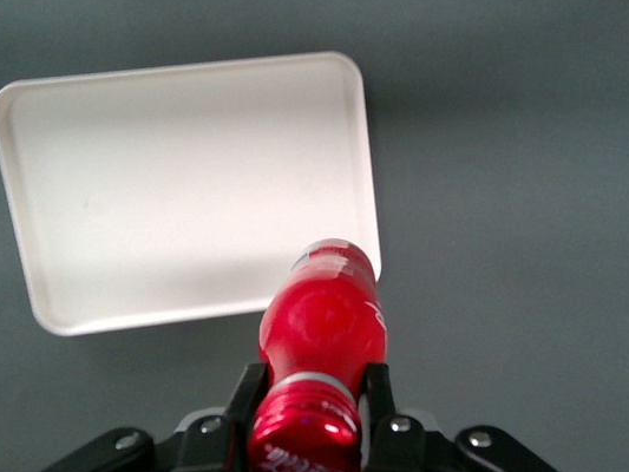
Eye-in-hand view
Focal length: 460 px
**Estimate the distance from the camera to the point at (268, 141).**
Looks like 488 mm.

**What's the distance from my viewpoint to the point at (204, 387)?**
Roughly 529 mm.

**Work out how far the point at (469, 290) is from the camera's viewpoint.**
522 mm.

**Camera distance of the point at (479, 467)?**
Estimated at 92 mm.

